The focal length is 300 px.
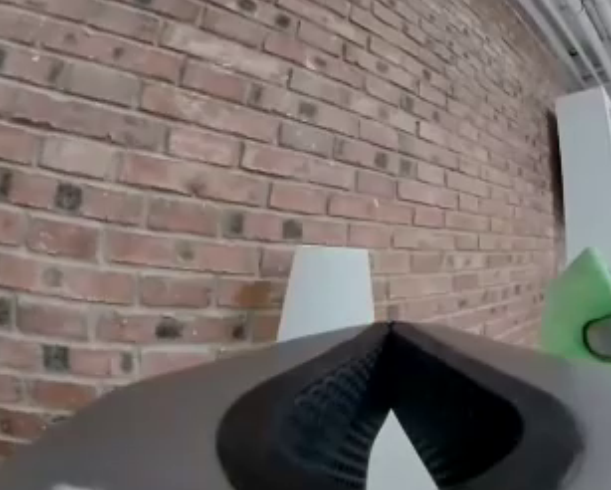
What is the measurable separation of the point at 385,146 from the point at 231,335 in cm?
50.5

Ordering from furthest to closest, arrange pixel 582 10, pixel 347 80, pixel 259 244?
pixel 582 10
pixel 347 80
pixel 259 244

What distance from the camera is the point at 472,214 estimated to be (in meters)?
0.819

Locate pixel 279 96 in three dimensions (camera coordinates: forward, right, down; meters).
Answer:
(0.538, -0.060, -0.277)

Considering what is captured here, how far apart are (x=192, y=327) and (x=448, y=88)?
89.9 cm

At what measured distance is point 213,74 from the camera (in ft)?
1.583

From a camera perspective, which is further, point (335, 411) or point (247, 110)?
point (247, 110)

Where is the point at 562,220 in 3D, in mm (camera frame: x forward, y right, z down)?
(1207, 1327, -72)

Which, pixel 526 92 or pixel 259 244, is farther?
pixel 526 92

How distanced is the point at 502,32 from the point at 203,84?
1.335m

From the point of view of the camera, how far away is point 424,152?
71.8 centimetres

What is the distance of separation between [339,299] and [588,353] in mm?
309

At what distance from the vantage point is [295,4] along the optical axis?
0.529 metres

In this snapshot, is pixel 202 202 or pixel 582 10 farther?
pixel 582 10

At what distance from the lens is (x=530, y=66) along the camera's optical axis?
3.488ft

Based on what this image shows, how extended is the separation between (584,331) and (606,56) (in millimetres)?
2555

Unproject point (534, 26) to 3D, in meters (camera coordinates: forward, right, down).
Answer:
(1.128, 1.315, -1.287)

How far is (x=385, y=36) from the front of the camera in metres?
0.639

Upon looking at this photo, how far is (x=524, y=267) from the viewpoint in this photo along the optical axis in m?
0.993

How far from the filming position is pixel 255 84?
51.7cm

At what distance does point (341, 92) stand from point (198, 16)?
32.5 centimetres

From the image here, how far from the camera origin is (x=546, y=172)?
1109mm

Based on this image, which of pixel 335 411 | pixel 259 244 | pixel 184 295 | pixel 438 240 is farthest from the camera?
pixel 438 240
